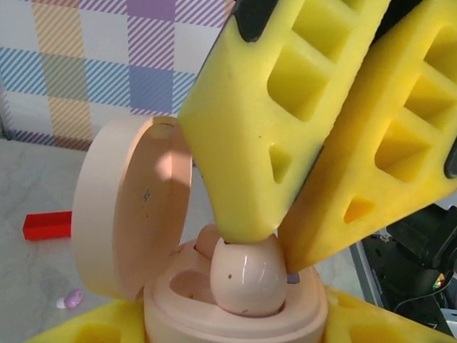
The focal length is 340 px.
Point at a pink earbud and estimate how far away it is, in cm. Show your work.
Position in the image: (247, 277)
Opposite edges: (209, 279), (286, 274)
Apparent size = sqrt((286 - 209)**2 + (279 - 274)**2) = 77 px
True size ~ 1.5 cm
Depth = focal length * true size / apparent size = 340 * 1.5 / 77 = 6.6 cm
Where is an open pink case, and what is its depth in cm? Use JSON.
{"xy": [231, 336], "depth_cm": 6.3}
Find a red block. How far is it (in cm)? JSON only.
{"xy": [46, 224], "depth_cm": 45.5}
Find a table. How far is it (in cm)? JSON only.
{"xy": [13, 180], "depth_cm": 56.7}
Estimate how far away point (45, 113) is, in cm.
72.4
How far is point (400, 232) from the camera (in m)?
0.40
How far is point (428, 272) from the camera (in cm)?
41.3
